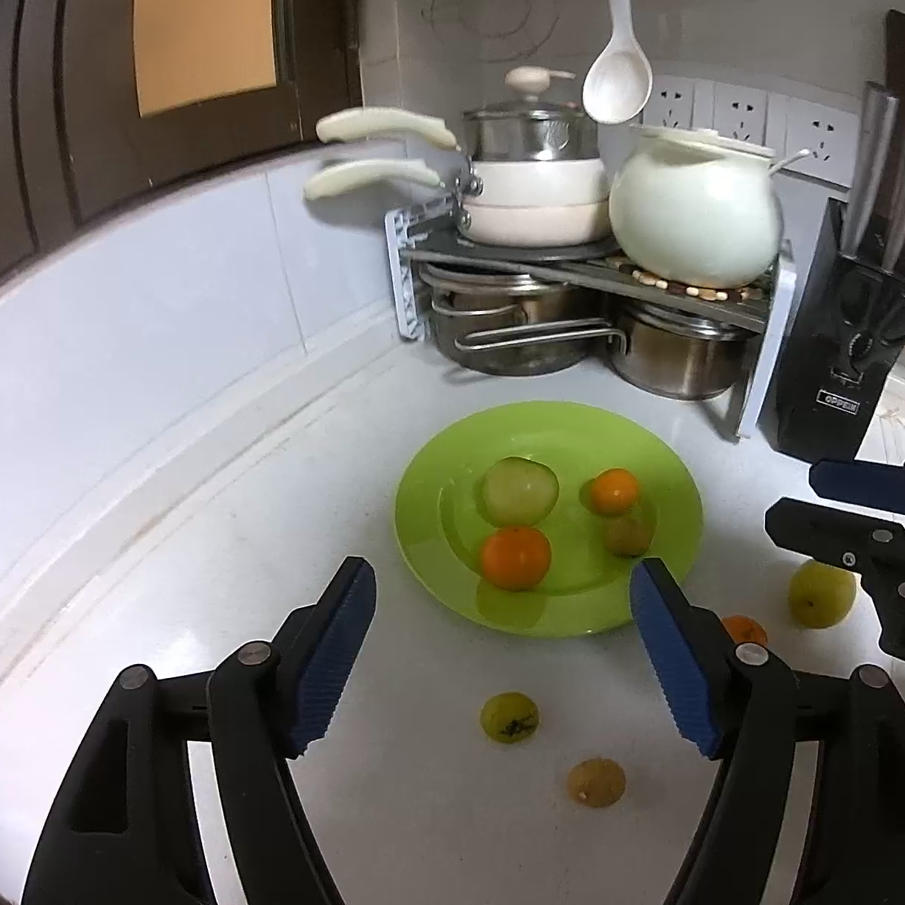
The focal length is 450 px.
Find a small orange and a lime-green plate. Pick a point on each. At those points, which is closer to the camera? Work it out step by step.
Small orange: pixel (514, 557), depth: about 25.8 cm
Lime-green plate: pixel (440, 527), depth: about 31.0 cm
Depths: 25.8 < 31.0
Answer: small orange
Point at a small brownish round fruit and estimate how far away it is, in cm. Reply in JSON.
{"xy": [595, 783], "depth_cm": 16.7}
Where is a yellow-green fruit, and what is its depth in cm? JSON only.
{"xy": [821, 597], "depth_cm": 21.5}
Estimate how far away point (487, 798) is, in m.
0.18
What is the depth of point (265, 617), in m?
0.26
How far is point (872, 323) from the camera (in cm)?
24.9
